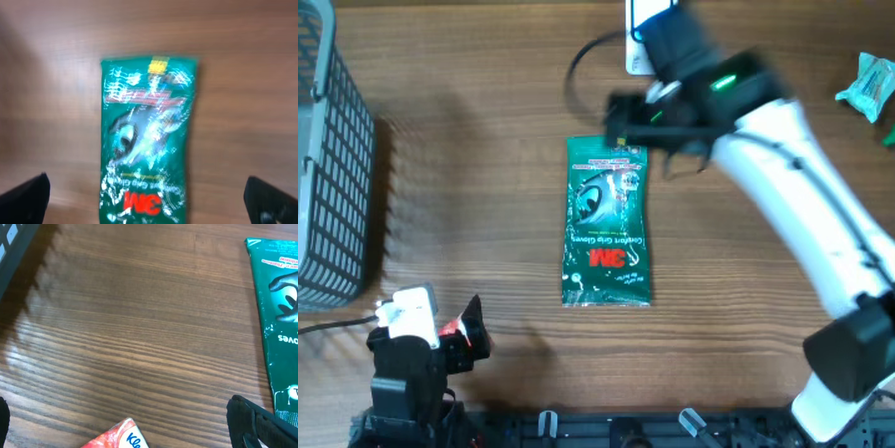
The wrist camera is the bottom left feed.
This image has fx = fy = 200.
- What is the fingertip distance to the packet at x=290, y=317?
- The gap is 0.27 m.
